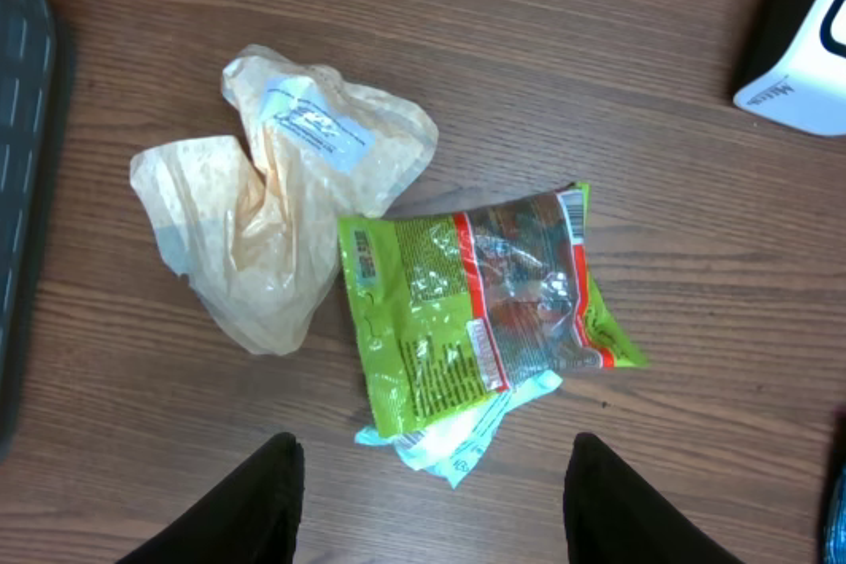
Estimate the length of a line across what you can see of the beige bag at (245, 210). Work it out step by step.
Actual span ≈ 16.0 cm
Endpoints: (192, 286), (340, 76)
Apparent span = sqrt((340 - 192)^2 + (286 - 76)^2) = 257 px
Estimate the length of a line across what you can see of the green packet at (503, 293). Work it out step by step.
Actual span ≈ 15.7 cm
Endpoints: (357, 330), (587, 273)
Apparent span = sqrt((587 - 357)^2 + (330 - 273)^2) = 237 px
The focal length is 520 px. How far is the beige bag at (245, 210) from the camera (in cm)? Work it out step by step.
Distance = focal length * actual span / apparent span = 520 * 16.0 / 257 = 32.4 cm
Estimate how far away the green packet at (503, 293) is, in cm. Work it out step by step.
Distance = focal length * actual span / apparent span = 520 * 15.7 / 237 = 34.4 cm
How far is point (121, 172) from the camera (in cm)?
35.5
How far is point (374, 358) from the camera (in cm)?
32.9
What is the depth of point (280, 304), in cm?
32.1
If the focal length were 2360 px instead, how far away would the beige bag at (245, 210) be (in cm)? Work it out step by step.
Distance = focal length * actual span / apparent span = 2360 * 16.0 / 257 = 146.9 cm
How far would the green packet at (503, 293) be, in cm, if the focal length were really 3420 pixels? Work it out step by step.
Distance = focal length * actual span / apparent span = 3420 * 15.7 / 237 = 226.6 cm
